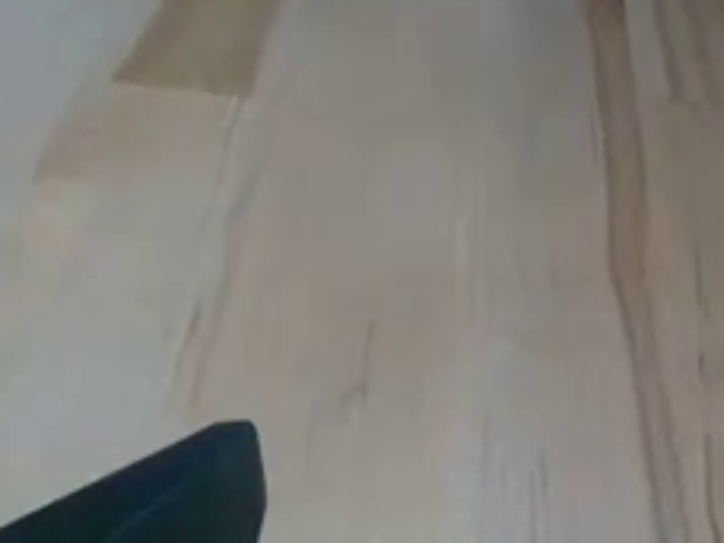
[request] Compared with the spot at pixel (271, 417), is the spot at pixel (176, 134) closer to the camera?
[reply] No.
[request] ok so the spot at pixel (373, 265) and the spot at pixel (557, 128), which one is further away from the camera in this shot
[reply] The spot at pixel (557, 128).
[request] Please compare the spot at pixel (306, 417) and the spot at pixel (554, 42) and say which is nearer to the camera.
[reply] The spot at pixel (306, 417).
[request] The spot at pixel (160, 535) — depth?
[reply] Approximately 8.7 cm.
